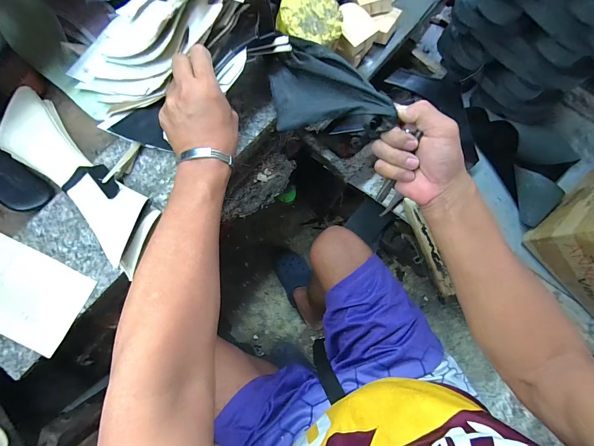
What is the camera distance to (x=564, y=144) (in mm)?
640

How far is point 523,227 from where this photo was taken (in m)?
0.610

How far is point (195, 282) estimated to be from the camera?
0.260m

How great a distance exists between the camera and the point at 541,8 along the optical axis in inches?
17.36

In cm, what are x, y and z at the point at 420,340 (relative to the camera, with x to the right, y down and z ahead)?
(21.3, 20.3, 50.5)

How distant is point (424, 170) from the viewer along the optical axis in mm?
356

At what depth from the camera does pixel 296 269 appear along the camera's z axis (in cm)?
100.5

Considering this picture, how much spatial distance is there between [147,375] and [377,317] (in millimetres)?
385

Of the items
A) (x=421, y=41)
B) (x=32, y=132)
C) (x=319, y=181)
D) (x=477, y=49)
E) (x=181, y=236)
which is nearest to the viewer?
(x=181, y=236)

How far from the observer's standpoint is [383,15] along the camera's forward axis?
0.484 metres

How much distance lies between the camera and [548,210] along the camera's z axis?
0.588m

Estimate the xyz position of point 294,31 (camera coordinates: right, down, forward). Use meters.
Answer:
(-0.004, -0.263, 0.404)

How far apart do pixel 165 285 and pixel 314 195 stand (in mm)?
866

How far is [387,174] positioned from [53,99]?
52.9cm

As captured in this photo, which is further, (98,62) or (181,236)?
(98,62)

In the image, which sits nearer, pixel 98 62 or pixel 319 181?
pixel 98 62

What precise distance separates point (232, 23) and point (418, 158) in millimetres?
287

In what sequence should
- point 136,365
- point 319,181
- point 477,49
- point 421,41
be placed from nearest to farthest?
point 136,365 < point 477,49 < point 421,41 < point 319,181

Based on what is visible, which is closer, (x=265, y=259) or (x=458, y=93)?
(x=458, y=93)

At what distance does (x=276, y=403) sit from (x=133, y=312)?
41.0 centimetres

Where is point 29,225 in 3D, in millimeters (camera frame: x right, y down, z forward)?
(-385, 4, 417)

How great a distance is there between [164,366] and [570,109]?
0.922m

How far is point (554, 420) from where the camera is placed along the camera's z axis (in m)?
0.294
